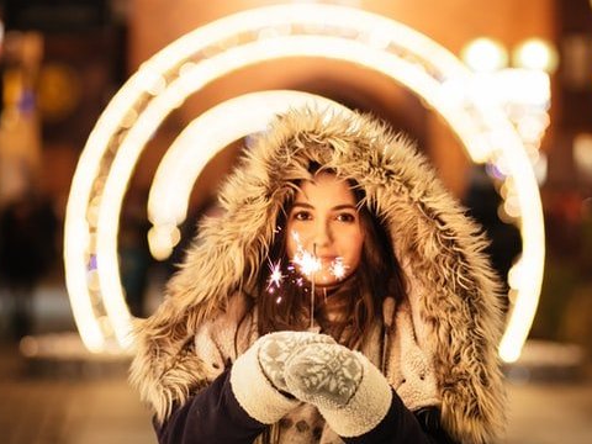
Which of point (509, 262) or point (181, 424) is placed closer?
point (181, 424)

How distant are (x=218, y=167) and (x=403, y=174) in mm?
16375

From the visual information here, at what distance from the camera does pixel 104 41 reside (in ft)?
103

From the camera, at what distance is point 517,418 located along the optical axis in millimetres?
12572

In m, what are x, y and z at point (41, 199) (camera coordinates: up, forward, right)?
(0.29, 20.59, -3.25)

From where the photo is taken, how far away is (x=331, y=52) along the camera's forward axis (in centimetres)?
853

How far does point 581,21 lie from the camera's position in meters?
39.1

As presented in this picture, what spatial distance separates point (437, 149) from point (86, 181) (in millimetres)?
13316

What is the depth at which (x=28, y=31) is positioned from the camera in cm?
1757

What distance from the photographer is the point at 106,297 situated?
6.64 meters

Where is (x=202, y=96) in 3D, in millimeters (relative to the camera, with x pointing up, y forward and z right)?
(1581, 20353, -1176)

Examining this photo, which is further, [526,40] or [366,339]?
[526,40]

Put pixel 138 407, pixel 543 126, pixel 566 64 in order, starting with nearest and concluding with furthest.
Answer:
pixel 138 407
pixel 543 126
pixel 566 64

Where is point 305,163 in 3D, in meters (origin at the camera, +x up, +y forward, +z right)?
(0.14, 3.94, 0.02)

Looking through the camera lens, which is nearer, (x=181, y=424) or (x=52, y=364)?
(x=181, y=424)

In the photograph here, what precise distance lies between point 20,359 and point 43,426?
466 centimetres

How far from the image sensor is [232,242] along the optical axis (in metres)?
3.96

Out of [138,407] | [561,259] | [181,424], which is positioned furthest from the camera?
[561,259]

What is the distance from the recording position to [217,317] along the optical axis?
3965 millimetres

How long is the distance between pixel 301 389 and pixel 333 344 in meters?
0.12

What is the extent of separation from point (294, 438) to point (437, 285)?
51 centimetres

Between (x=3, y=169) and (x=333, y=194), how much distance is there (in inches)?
1169

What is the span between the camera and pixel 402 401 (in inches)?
149
